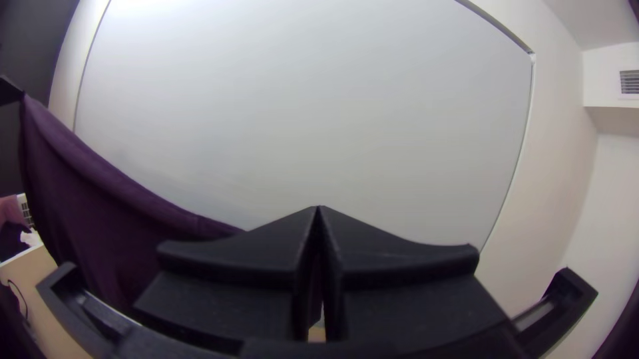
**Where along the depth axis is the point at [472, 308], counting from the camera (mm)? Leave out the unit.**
28

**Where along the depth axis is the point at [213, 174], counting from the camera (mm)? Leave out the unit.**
605

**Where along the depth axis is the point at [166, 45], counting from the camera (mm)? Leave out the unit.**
562

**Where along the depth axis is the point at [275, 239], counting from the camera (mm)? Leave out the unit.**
57

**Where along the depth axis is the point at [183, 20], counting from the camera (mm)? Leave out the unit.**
557

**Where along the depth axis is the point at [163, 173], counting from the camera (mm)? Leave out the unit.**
599

